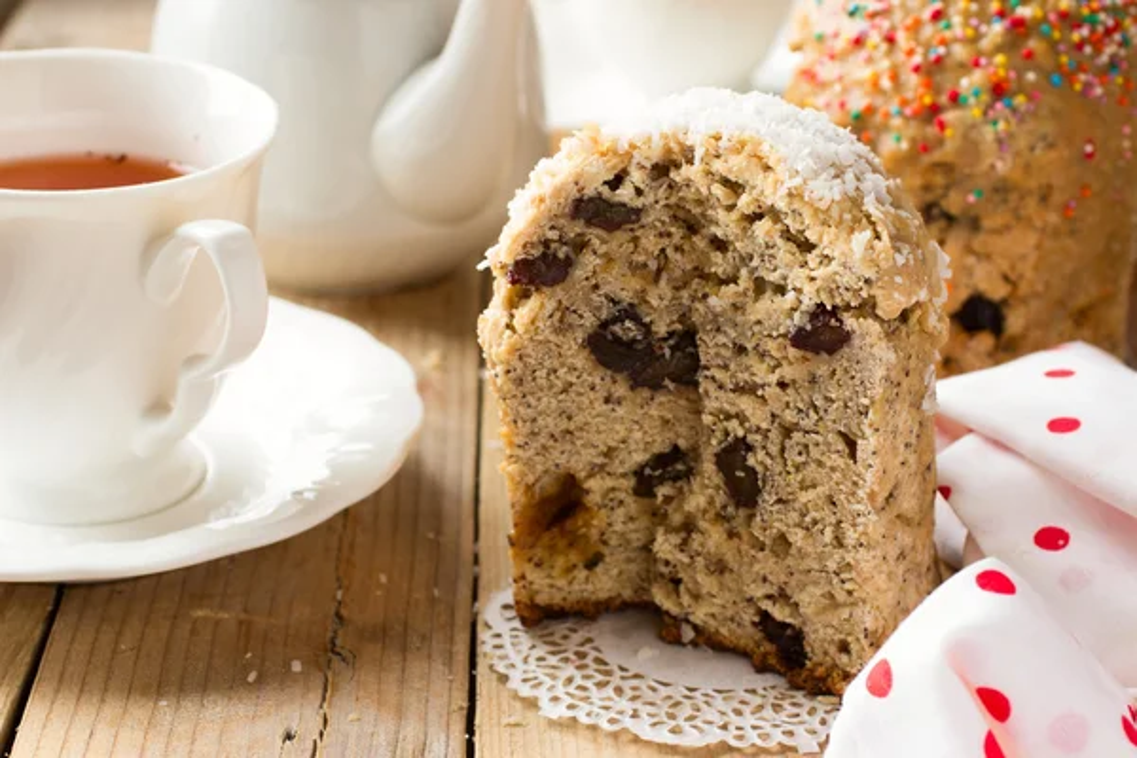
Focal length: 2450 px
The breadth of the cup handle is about 2.5 cm.
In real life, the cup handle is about 4.6 cm long.
